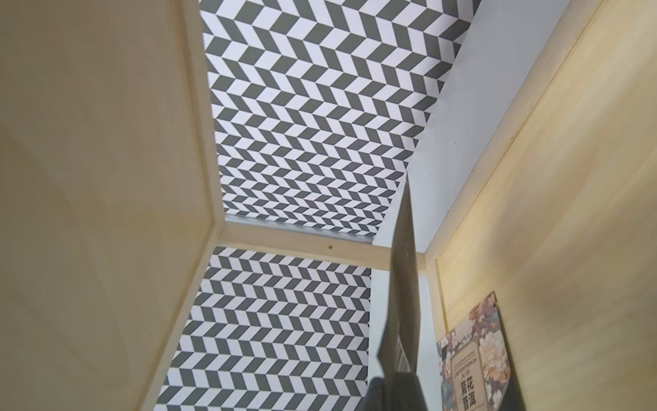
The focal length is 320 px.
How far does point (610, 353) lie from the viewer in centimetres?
10.2

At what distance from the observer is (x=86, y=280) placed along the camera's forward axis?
4.91 inches

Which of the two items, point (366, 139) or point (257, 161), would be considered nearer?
point (366, 139)

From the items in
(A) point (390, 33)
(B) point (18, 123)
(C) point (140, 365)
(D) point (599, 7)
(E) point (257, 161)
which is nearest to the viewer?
(B) point (18, 123)

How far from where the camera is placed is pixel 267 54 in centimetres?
42.0

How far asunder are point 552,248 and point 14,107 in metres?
0.194

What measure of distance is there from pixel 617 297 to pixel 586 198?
0.040 m

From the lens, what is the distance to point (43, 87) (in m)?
0.099

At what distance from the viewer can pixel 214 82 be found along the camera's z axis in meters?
0.464

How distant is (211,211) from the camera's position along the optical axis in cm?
24.3

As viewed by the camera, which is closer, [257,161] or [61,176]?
[61,176]

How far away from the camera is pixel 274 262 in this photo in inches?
25.88

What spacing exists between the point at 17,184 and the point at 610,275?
190mm

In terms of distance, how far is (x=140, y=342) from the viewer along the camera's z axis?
0.167 m

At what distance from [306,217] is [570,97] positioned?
1.913 ft

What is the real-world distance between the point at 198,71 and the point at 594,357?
0.722 feet

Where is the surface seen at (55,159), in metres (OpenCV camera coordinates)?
(-0.080, -0.013, 0.105)

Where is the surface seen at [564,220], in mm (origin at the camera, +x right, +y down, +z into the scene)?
(108, 6, 132)

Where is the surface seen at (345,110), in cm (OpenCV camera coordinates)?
(3.0, -13.2, 47.2)

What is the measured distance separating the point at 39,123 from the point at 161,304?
11.1 centimetres

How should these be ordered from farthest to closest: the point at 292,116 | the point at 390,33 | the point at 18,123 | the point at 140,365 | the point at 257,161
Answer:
the point at 257,161
the point at 292,116
the point at 390,33
the point at 140,365
the point at 18,123

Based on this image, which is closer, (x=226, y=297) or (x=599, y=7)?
(x=599, y=7)

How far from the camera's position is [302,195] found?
64.2cm
